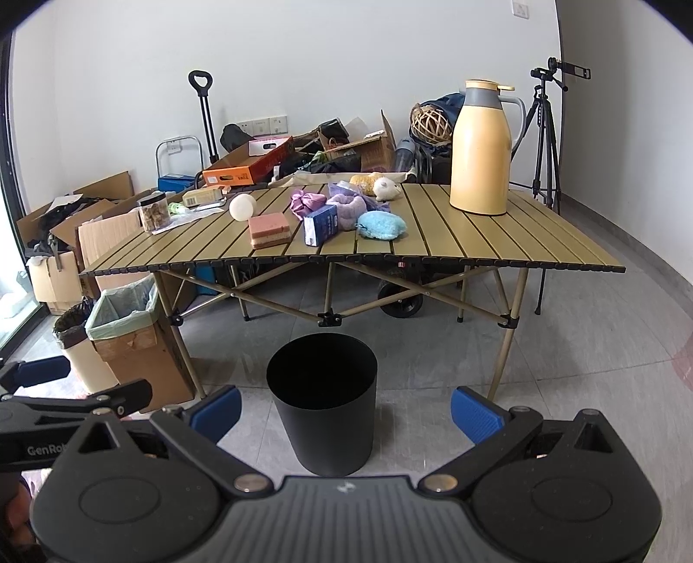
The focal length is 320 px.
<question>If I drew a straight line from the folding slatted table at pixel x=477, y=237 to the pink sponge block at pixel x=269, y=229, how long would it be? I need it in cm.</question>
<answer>Just about 38.4 centimetres.</answer>
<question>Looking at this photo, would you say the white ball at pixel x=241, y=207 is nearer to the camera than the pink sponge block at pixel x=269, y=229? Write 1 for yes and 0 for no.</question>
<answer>0</answer>
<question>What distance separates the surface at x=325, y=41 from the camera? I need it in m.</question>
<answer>1.099 metres or so.</answer>
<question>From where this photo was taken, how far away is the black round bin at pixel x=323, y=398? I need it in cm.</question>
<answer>I'd say 80.8 centimetres.</answer>
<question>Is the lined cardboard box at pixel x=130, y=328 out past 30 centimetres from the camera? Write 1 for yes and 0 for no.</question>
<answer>1</answer>
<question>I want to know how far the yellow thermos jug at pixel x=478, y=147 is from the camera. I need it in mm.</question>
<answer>The camera is 594 millimetres from the yellow thermos jug at pixel x=478, y=147.</answer>
